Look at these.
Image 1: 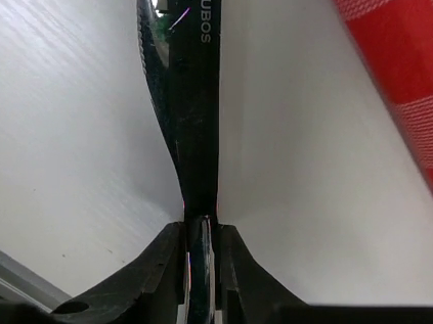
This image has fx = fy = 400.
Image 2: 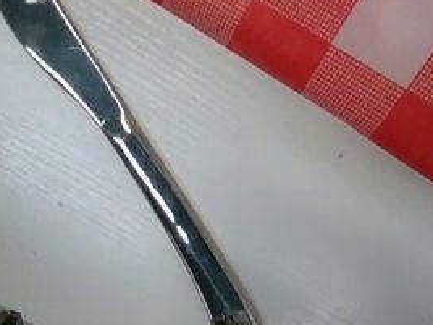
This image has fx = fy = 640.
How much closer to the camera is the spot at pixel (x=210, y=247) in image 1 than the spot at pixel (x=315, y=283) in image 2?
4.5 inches

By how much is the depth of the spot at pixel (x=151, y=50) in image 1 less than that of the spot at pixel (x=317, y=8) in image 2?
4.2 inches

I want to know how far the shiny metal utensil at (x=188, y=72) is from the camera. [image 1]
4.3 inches

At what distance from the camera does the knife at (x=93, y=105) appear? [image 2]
9.9 inches

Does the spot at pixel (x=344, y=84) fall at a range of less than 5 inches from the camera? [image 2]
no

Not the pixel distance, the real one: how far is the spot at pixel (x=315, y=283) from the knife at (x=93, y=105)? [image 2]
4.4 inches

